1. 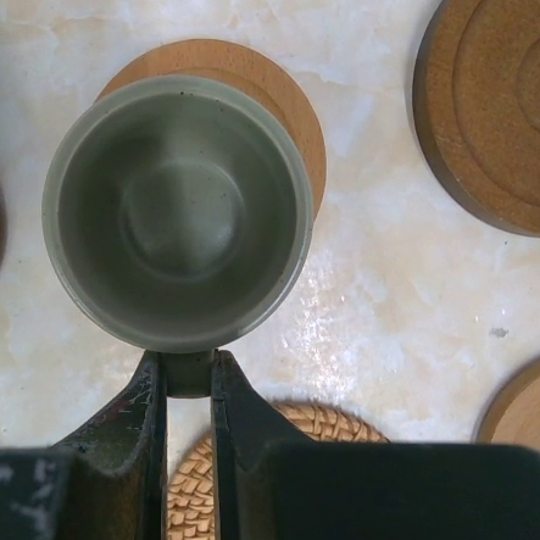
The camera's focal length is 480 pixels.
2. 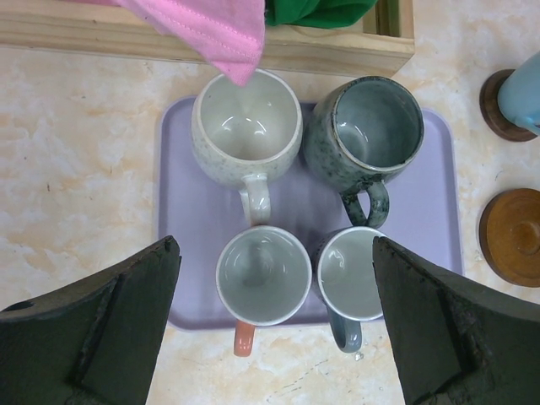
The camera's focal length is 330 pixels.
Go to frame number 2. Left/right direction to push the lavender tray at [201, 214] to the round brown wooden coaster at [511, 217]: right.
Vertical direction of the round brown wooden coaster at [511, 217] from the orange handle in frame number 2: up
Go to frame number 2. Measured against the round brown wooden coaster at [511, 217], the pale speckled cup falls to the left in the image.
